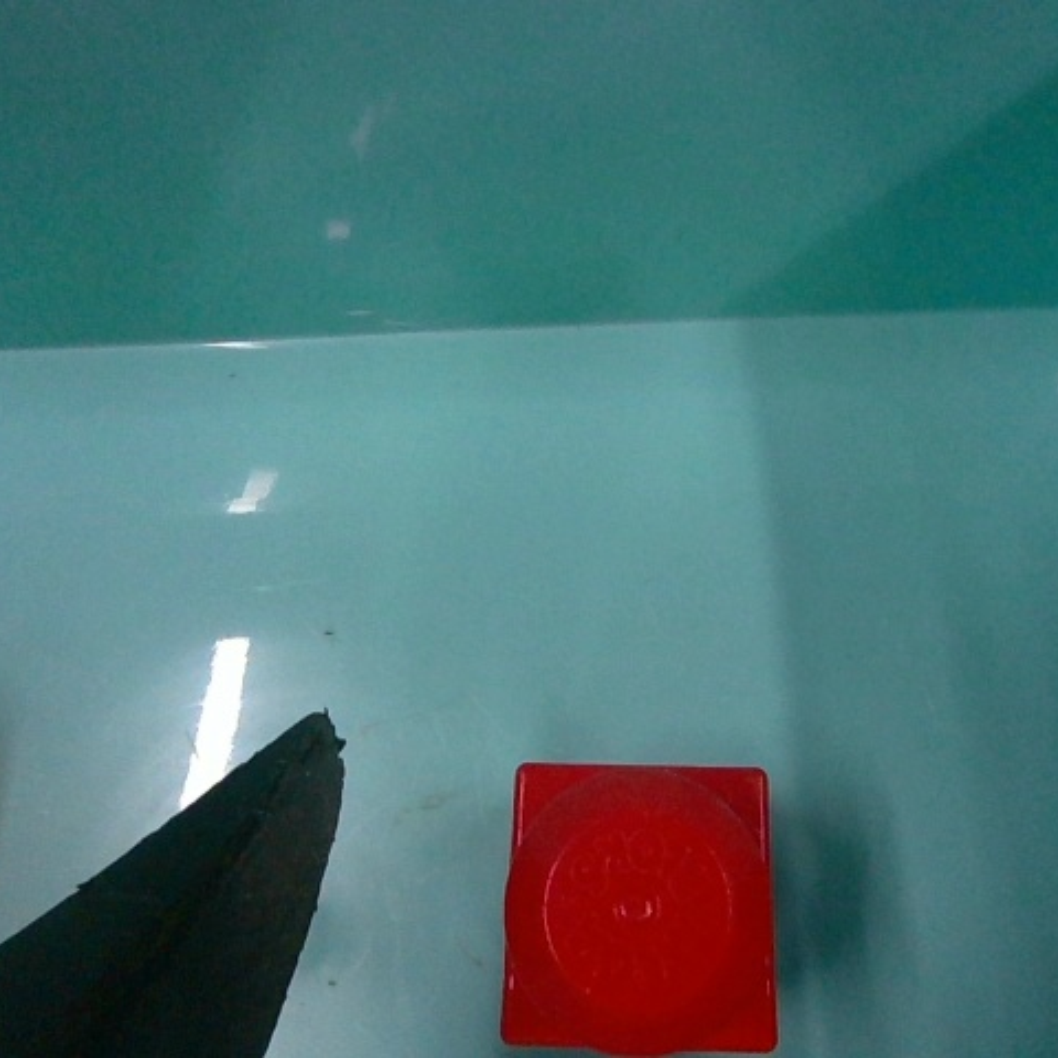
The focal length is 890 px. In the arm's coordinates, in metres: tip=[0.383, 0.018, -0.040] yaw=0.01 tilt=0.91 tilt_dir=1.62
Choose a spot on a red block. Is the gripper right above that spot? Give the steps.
Red block: pixel (638, 904)
Going straight down, the gripper lands at: (695, 777)
Offset right in the picture ~ -0.007 m
Offset up in the picture ~ -0.016 m
Picture right, in the arm's axes = (cos(yaw), sin(yaw)) = (cos(0.01), sin(0.01)) = (1.000, 0.010)
Picture up, in the arm's axes = (-sin(yaw), cos(yaw)) = (-0.010, 1.000)
Move = offset right * picture right + offset up * picture up = -0.007 * (1.000, 0.010) + (-0.016) * (-0.010, 1.000) = (-0.007, -0.016) m
New position = tip + move = (0.383, 0.018) + (-0.007, -0.016) = (0.376, 0.002) m
Distance to move = sqrt((-0.007)**2 + (-0.016)**2) = 0.017 m
Lined up (within 0.02 m)? 0.017 < 0.02, so yes
